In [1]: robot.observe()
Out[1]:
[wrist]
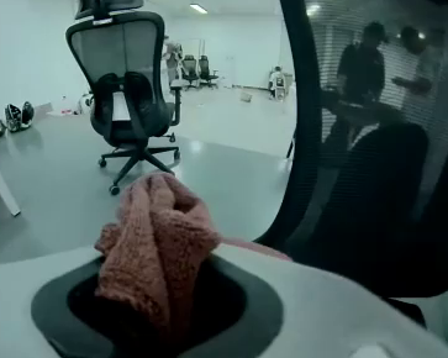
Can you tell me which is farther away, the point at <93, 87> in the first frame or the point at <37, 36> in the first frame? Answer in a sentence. It's the point at <37, 36> in the first frame.
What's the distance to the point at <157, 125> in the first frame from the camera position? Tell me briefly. Roughly 94.3 centimeters from the viewpoint.
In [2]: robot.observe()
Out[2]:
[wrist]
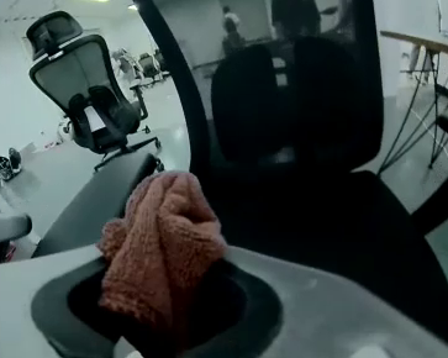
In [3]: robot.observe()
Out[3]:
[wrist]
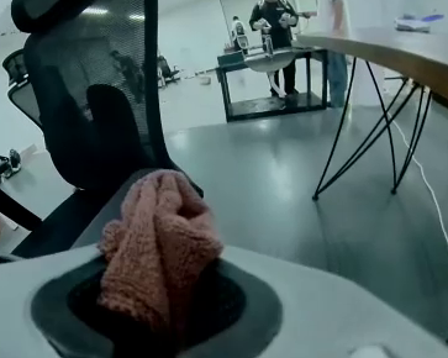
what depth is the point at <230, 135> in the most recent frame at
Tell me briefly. Around 163.7 centimeters.
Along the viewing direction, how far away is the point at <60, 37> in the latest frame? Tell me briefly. Roughly 24.6 centimeters from the viewpoint.
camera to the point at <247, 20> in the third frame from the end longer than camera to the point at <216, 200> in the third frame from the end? yes
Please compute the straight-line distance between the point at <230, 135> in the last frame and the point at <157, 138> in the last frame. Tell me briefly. Approximately 134.7 centimeters.
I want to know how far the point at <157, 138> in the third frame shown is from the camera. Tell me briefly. Maybe 33.8 centimeters.
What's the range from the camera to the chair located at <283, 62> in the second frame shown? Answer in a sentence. It's 32.2 centimeters away.
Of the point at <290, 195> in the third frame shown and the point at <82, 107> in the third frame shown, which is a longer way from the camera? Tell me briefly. Probably the point at <290, 195> in the third frame shown.
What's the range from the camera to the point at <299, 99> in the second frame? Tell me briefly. About 35.7 centimeters.
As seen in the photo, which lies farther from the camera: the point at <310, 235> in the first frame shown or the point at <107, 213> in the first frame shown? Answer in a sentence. The point at <107, 213> in the first frame shown is further.
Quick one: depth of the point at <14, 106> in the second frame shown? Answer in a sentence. The point at <14, 106> in the second frame shown sits about 175.1 centimeters away.
